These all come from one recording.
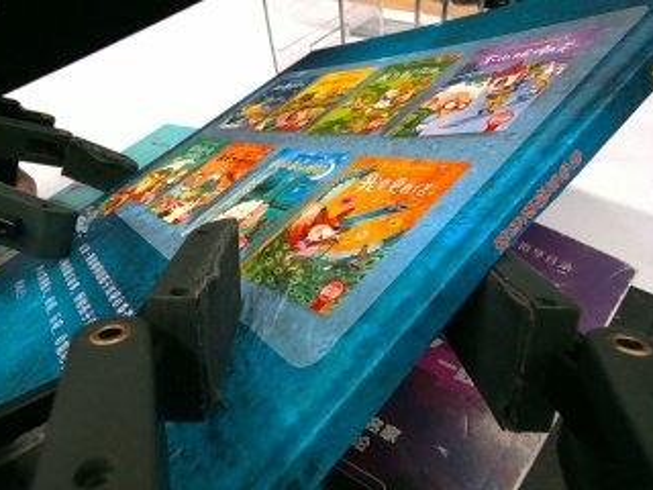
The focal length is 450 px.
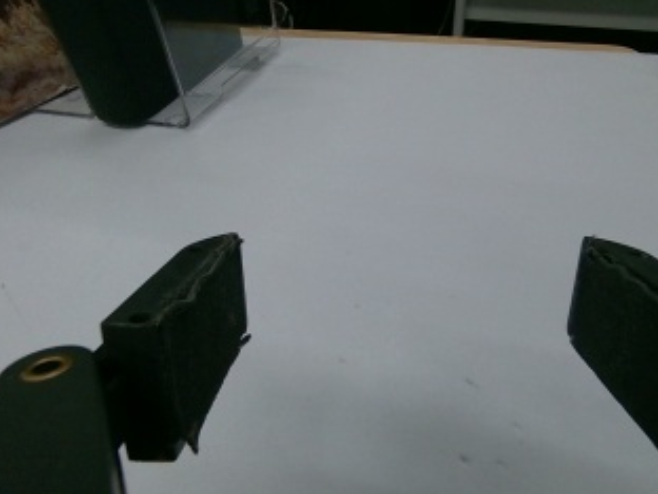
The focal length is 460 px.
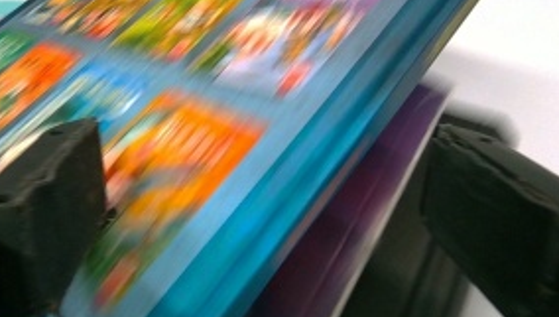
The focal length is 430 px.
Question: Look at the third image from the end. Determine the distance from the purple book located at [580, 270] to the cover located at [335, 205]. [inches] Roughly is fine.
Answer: 4

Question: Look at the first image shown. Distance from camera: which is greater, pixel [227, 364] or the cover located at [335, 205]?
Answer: cover located at [335, 205]

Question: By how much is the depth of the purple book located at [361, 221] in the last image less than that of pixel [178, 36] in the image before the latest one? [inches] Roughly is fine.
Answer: 7

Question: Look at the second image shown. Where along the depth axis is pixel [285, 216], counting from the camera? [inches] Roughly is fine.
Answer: 9

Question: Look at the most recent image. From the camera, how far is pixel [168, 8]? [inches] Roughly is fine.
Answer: 6

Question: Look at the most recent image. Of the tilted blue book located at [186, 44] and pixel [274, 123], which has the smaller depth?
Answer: pixel [274, 123]

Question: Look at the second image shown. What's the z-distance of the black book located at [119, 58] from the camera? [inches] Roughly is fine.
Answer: 12

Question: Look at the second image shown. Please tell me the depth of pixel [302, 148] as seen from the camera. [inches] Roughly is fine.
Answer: 11

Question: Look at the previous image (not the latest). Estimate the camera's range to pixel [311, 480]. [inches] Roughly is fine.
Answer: 5

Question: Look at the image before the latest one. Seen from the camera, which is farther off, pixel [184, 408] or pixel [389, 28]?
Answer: pixel [389, 28]

